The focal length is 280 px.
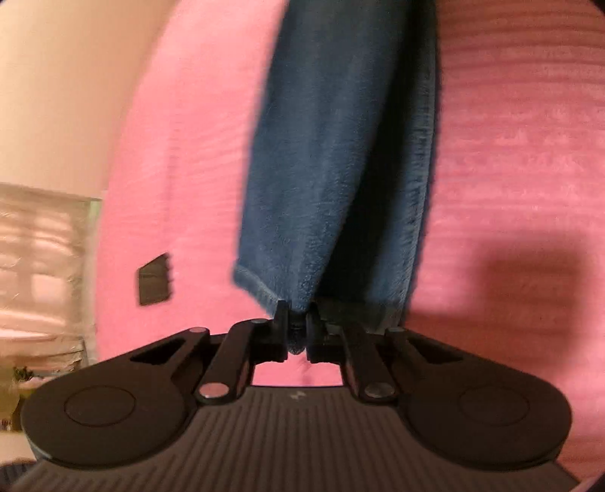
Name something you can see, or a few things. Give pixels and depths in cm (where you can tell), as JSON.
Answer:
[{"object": "jeans", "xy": [333, 151]}, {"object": "bedspread", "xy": [511, 151], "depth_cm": 12.7}]

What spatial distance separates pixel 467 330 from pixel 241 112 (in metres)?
0.324

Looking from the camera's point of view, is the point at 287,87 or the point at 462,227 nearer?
the point at 462,227

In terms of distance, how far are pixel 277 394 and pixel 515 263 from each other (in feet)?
0.481

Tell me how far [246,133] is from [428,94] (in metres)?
0.209

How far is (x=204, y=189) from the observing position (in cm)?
35.1

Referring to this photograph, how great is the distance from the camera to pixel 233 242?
0.302 metres

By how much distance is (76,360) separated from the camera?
1216mm

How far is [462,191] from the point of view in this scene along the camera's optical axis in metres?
0.150

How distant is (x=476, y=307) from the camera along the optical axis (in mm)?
141

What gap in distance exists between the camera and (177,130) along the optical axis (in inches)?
17.24

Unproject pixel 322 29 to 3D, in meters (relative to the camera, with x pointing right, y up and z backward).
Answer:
(0.021, 0.206, -0.198)

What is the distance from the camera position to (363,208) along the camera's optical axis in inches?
7.21

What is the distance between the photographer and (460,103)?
0.483ft

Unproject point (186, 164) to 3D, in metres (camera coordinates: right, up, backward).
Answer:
(-0.176, 0.137, -0.397)

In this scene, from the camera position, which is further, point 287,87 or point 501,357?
point 287,87

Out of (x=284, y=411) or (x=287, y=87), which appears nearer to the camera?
(x=284, y=411)

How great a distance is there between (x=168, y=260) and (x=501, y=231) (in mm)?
431
